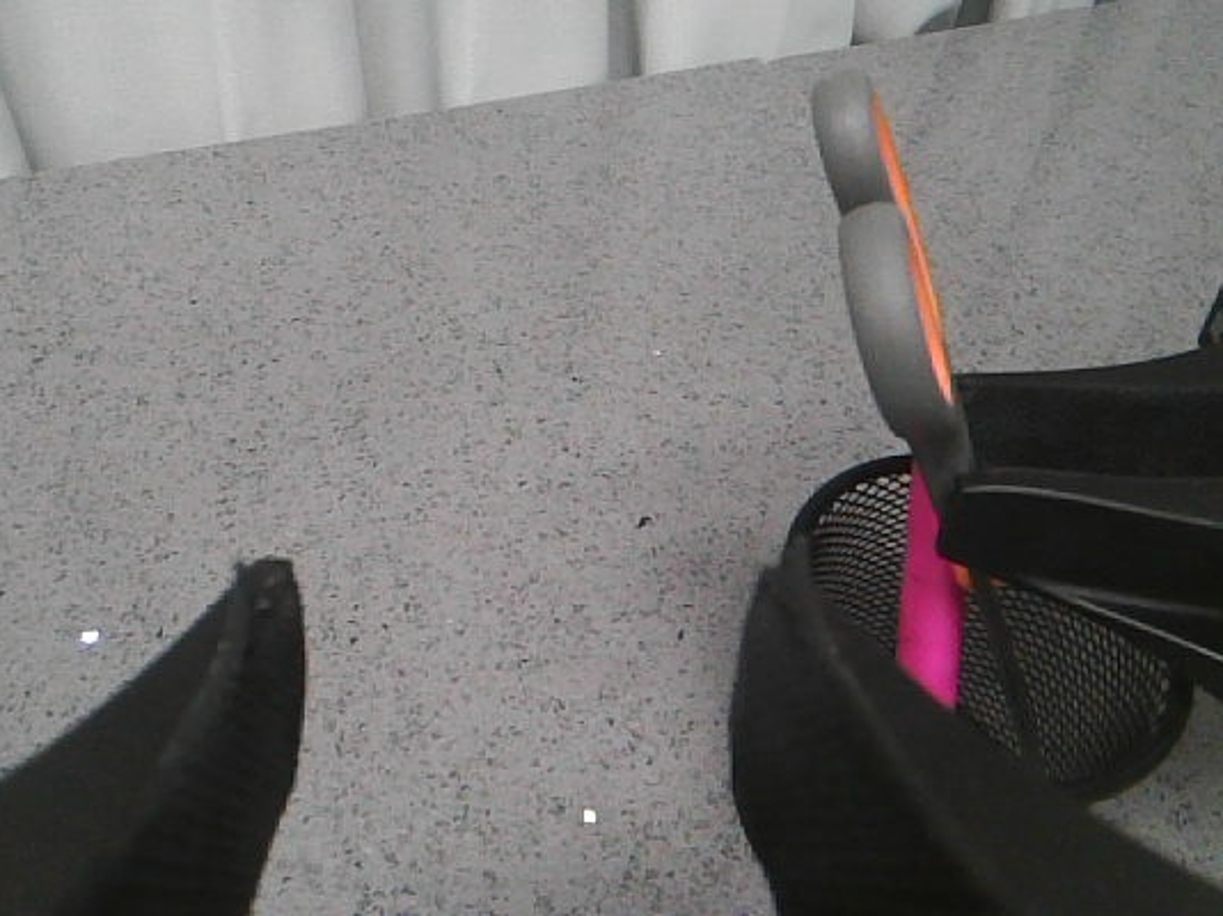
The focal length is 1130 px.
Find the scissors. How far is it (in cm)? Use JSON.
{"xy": [892, 298], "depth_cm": 20.0}
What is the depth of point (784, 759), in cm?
9.8
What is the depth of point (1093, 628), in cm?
27.0
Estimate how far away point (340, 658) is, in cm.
34.2
